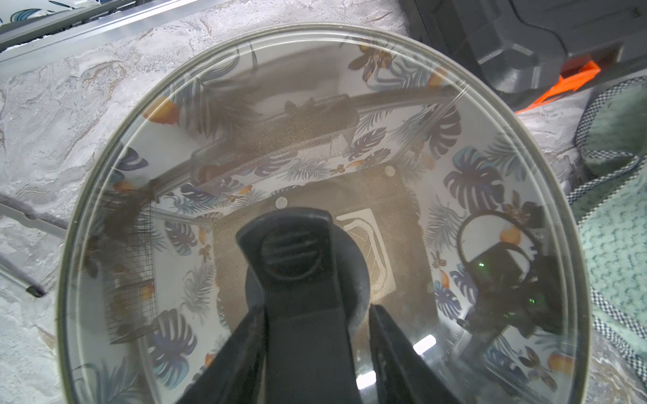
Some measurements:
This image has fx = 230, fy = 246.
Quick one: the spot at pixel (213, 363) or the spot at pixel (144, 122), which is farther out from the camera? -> the spot at pixel (144, 122)
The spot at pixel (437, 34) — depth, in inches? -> about 7.9 in
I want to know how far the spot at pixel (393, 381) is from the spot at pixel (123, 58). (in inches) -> about 14.7 in
